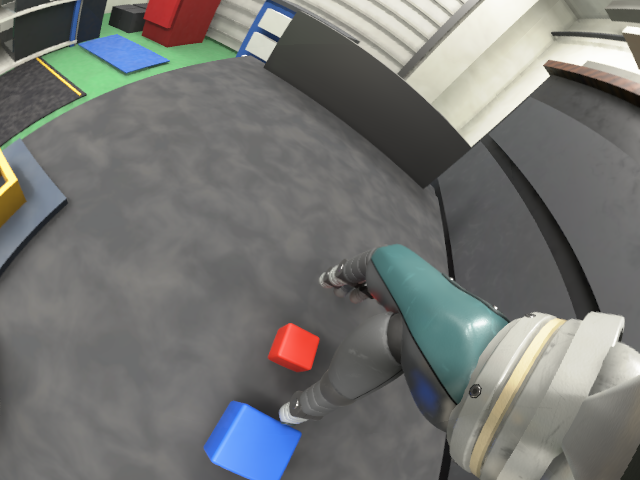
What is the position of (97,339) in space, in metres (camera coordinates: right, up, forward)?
(-0.168, -0.075, 0.124)

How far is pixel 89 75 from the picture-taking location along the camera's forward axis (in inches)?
43.40

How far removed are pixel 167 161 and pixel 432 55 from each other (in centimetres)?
276.3

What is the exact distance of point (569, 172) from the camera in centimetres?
31.5

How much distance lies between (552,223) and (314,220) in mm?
469

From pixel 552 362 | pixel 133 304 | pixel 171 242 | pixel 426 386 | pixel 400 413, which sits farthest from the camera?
pixel 400 413

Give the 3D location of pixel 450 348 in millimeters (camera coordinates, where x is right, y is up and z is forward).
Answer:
(40, -33, 64)

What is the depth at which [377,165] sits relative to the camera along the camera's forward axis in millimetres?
540

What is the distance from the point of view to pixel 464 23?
4.957ft

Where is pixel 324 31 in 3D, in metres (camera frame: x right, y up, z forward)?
(0.010, 0.479, 0.433)

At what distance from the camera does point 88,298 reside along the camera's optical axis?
134mm

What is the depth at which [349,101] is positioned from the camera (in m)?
0.540

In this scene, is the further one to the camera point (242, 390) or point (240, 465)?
point (242, 390)

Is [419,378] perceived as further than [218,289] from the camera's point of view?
No

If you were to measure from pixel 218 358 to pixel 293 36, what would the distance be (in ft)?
2.120

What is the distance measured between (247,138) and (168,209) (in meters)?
0.178

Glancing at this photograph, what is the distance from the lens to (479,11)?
1.350 metres

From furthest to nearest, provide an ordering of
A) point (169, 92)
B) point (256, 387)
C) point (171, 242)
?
point (169, 92)
point (171, 242)
point (256, 387)

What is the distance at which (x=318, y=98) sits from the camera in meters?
0.555

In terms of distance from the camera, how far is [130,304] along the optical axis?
0.155m

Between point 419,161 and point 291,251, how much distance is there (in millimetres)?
478

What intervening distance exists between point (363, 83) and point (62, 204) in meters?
0.597

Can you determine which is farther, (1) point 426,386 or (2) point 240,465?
(2) point 240,465
